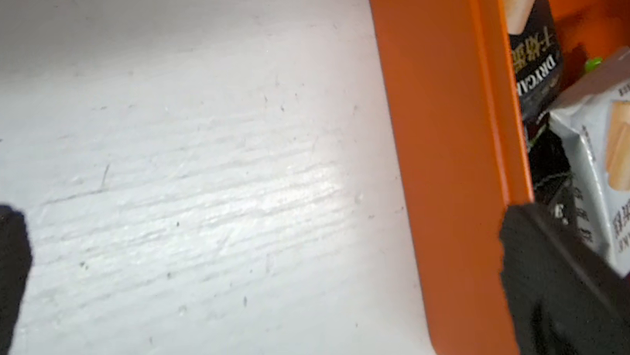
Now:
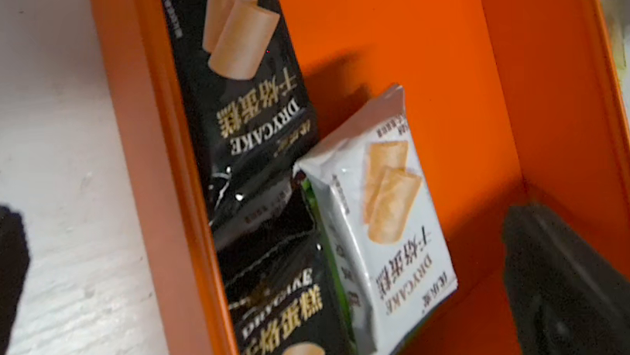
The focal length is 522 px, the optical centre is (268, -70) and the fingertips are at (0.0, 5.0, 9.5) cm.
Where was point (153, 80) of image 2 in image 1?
[483, 31]
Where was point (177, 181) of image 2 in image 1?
[501, 119]
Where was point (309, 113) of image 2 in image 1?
[559, 68]
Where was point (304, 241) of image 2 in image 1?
[563, 180]
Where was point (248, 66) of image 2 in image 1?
[518, 22]
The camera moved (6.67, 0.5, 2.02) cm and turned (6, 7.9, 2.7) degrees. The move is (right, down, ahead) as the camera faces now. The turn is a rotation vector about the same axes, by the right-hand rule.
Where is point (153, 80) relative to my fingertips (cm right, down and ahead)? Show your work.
In image 1: (483, 31)
Lens distortion: small
Without the rotation = (483, 31) rotated by (-6, -7.9, -2.7) degrees = (413, 75)
Disparity in x = 413 − 153 = 260 px
Pixels from centre = 413 − 268 = 145 px
Depth = (focal length × move right − pixels from centre × move ahead) ÷ disparity = (522 × 6.67 − 145 × 2.02) ÷ 260 = (3481.74 − 292.9) ÷ 260 = 3188.84 ÷ 260 = 12.3 cm
Right of the camera ≈ -2.7 cm
Down from the camera ≈ 3.3 cm
Offset = (right, down, depth) − fingertips = (-2.7, 3.3, 12.3) − (0.0, 5.0, 9.5) = (-2.7, -1.7, 2.8) cm
Is that point where the fingertips would close? no
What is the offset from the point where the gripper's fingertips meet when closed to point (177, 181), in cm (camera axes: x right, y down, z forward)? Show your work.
In image 1: (501, 119)
Lens distortion: small
Without the rotation = (501, 119) rotated by (-6, -7.9, -2.7) degrees = (437, 162)
Disparity in x = 437 − 177 = 260 px
Pixels from centre = 437 − 268 = 169 px
Depth = (focal length × move right − pixels from centre × move ahead) ÷ disparity = (522 × 6.67 − 169 × 2.02) ÷ 260 = (3481.74 − 341.38) ÷ 260 = 3140.36 ÷ 260 = 12.1 cm
Right of the camera ≈ -2.1 cm
Down from the camera ≈ 5.5 cm
Offset = (right, down, depth) − fingertips = (-2.1, 5.5, 12.1) − (0.0, 5.0, 9.5) = (-2.1, 0.5, 2.6) cm
Is that point where the fingertips would close? no
